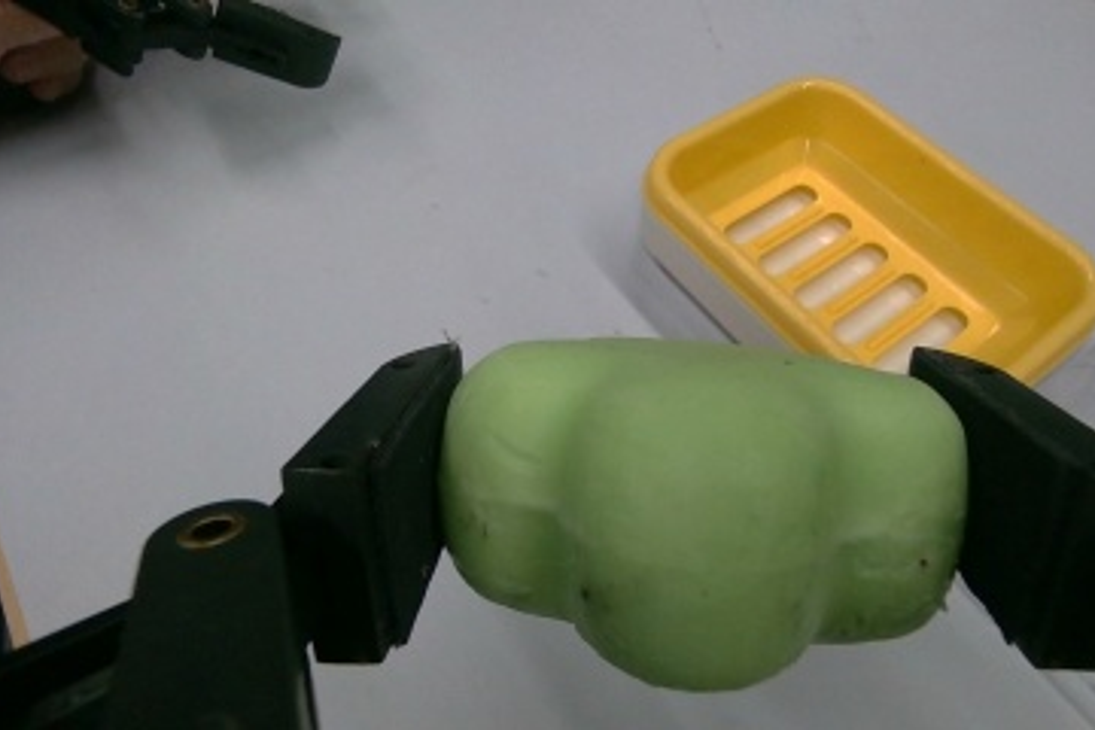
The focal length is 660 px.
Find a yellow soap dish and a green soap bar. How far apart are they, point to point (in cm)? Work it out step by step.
Yellow soap dish: at (844, 247), depth ≈ 23.5 cm
Green soap bar: at (704, 494), depth ≈ 6.3 cm
Offset across the image ≈ 8.9 cm
Depth offset = 23.5 − 6.3 = 17.2 cm
Total distance = √(offset across the image² + depth offset²) = √(8.9² + 17.2²) = 19.4 cm
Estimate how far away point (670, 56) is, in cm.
30.5
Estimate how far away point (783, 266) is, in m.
0.23
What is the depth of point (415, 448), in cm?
7.6
